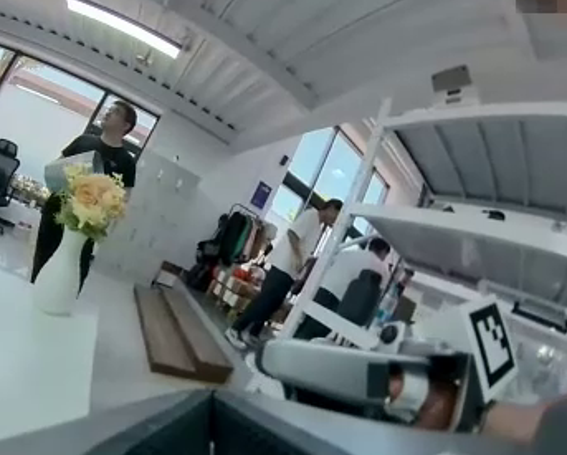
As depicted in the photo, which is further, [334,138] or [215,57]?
[334,138]

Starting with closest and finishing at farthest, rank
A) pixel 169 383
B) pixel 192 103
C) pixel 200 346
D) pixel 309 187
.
pixel 169 383 → pixel 200 346 → pixel 192 103 → pixel 309 187

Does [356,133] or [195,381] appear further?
[356,133]

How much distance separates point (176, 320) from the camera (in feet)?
7.240

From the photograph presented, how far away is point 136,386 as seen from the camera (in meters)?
1.168

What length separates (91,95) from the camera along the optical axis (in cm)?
283.2

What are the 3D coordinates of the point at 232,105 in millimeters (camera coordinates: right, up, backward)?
(-624, 1695, -3294)

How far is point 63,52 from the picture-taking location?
90.11 inches

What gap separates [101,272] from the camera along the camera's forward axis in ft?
8.838

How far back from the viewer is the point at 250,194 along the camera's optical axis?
4333 millimetres

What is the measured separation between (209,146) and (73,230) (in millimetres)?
3752

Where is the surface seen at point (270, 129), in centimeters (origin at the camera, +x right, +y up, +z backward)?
(-12.8, 121.6, -312.2)

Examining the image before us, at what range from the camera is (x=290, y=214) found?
5.101m

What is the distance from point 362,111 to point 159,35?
1.857 m

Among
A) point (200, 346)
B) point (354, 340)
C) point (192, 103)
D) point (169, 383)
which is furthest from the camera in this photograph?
point (192, 103)

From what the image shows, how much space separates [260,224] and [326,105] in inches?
87.05

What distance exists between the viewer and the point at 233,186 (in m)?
4.128

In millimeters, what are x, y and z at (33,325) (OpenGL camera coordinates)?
(-458, -175, -291)

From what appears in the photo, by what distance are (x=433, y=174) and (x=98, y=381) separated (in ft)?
7.085

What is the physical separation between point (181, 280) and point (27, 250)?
87.74 inches

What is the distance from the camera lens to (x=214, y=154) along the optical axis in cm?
388.5

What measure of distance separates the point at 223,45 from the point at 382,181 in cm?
576.0

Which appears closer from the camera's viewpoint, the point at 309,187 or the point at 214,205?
the point at 214,205
